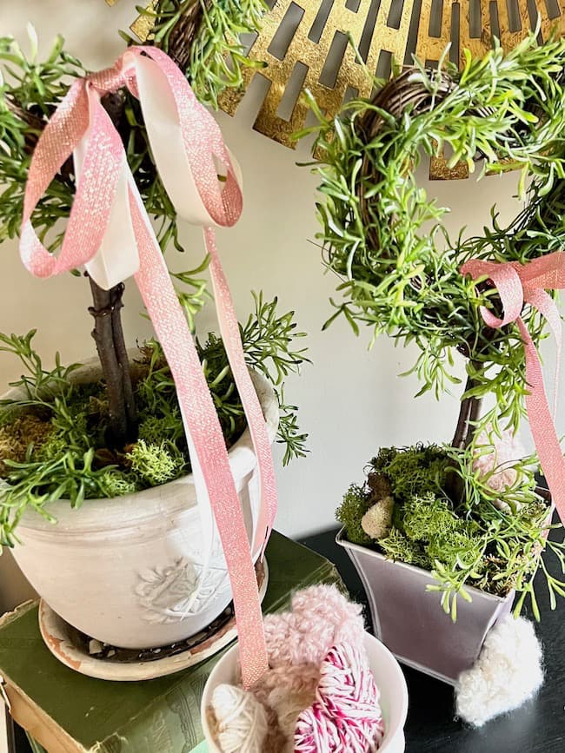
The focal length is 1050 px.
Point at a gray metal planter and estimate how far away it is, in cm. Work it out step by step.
Location: (422, 614)
Edge pixels: (335, 539), (478, 654)
Apparent size = sqrt((478 - 335)^2 + (654 - 539)^2) = 184 px
True size ≈ 11.1 cm
Distance from the camera = focal length * true size / apparent size = 1050 * 11.1 / 184 = 63.3 cm
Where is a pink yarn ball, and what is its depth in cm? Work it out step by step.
Location: (313, 627)
Edge pixels: (267, 649), (359, 605)
Apparent size = sqrt((359 - 267)^2 + (649 - 605)^2) = 102 px
True size ≈ 5.2 cm
Distance from the camera = focal length * true size / apparent size = 1050 * 5.2 / 102 = 53.5 cm
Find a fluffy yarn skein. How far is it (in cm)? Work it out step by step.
Location: (501, 672)
Edge pixels: (468, 723), (532, 624)
Apparent size = sqrt((532 - 468)^2 + (723 - 624)^2) = 118 px
True size ≈ 6.9 cm
Distance from the camera = focal length * true size / apparent size = 1050 * 6.9 / 118 = 61.4 cm
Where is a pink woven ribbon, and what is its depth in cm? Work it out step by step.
Location: (137, 251)
Edge pixels: (107, 69), (263, 668)
Apparent size = sqrt((263 - 107)^2 + (668 - 69)^2) = 619 px
True size ≈ 28.9 cm
Distance from the camera = focal length * true size / apparent size = 1050 * 28.9 / 619 = 49.0 cm
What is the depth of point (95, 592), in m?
0.55
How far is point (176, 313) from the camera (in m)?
0.50
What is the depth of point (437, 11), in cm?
63.8
